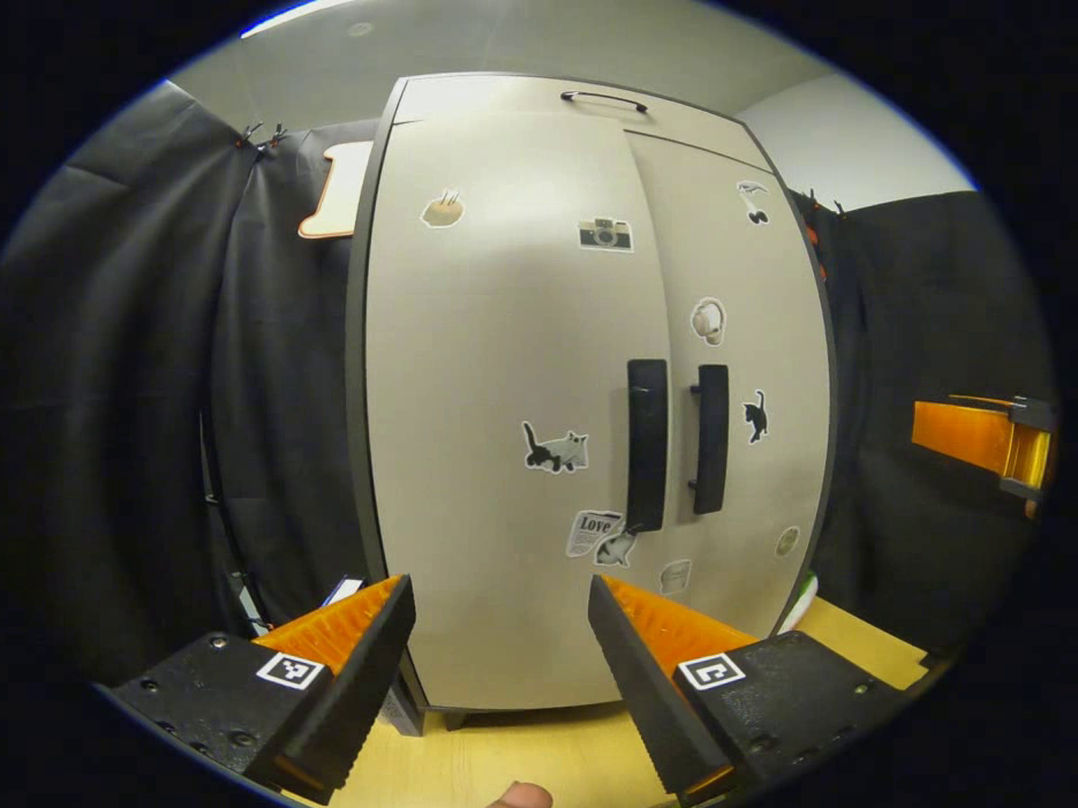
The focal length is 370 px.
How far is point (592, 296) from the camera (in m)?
0.27
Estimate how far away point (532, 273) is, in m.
0.26
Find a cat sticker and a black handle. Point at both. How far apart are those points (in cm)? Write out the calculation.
Cat sticker: pixel (559, 457), depth ~ 27.6 cm
Black handle: pixel (647, 370), depth ~ 26.5 cm
Offset across the image ~ 10.1 cm
Depth offset = 27.6 - 26.5 = 1.1 cm
Total distance = sqrt(offset across the image**2 + depth offset**2) = sqrt(10.1**2 + 1.1**2) = 10.2 cm
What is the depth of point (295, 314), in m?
0.60
